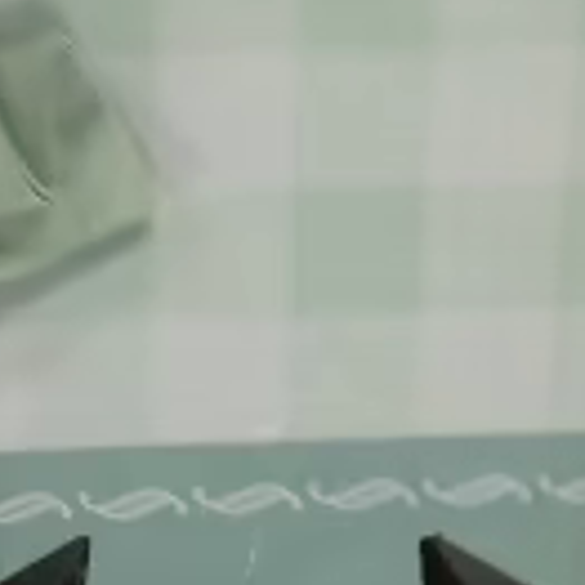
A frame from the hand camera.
Tell me the distance between point column 515, row 55 and point column 87, row 256. (Unit: m) -> 0.147
how far is point column 328, row 462 from point column 332, row 337 in real life
(Unit: m) -> 0.041
Tell me how far it is between point column 404, row 484 and point column 131, row 46. (Unit: m) -> 0.164
How far does point column 515, row 55 lie from the point of view of this shot (m)? -> 0.326
